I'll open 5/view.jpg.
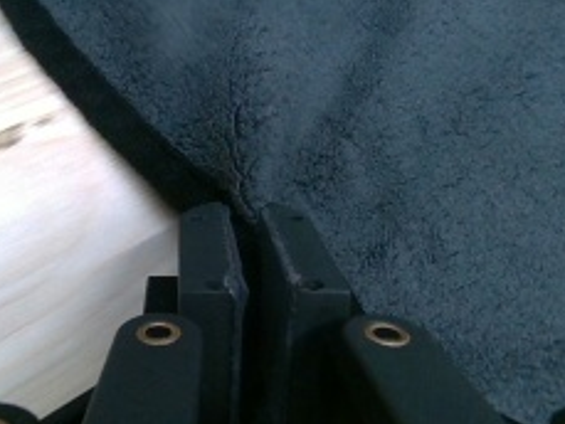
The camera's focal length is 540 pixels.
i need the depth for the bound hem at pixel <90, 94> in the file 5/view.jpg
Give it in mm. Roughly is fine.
111 millimeters
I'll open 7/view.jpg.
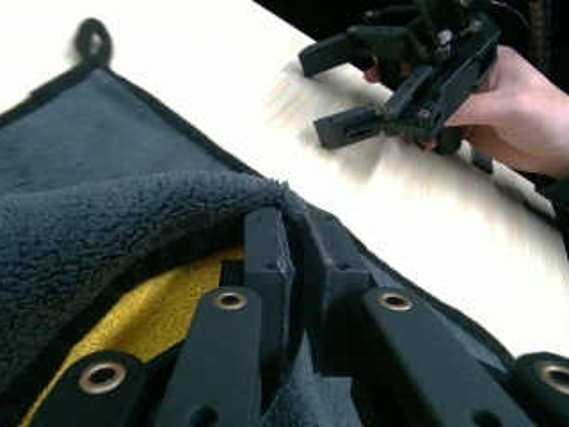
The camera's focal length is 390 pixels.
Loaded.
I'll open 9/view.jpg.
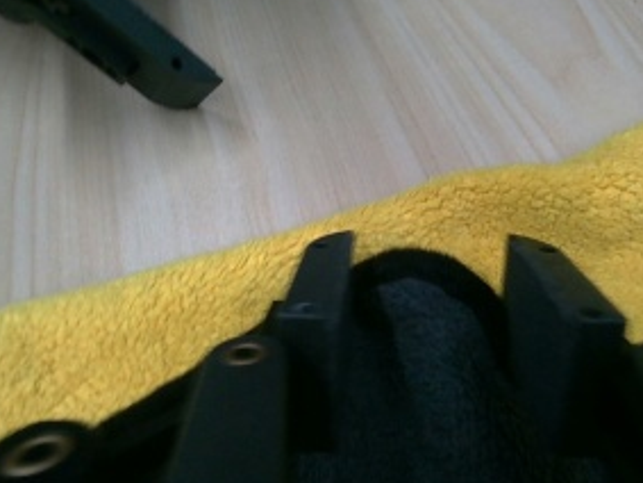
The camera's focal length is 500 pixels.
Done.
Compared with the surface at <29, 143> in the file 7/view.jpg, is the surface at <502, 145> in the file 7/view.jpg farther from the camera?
Yes
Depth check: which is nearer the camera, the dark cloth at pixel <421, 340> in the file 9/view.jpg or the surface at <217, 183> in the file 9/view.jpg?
The dark cloth at pixel <421, 340> in the file 9/view.jpg
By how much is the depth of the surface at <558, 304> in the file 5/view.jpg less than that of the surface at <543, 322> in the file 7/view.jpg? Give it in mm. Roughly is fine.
154 millimeters
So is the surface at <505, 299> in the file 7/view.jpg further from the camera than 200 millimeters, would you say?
Yes
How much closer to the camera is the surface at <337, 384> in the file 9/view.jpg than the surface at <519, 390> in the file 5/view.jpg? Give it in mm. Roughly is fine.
27 millimeters
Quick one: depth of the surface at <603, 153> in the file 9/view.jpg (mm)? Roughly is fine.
115 millimeters
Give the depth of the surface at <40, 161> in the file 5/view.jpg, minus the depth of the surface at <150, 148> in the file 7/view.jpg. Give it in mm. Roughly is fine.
-88 millimeters
